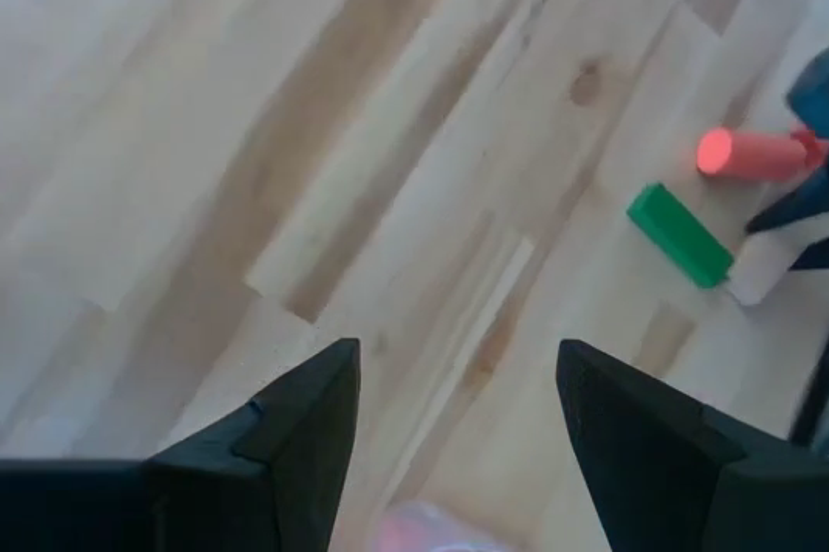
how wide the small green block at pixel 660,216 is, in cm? 3 cm
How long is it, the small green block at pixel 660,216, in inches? 3 in
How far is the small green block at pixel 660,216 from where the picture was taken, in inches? 13 in
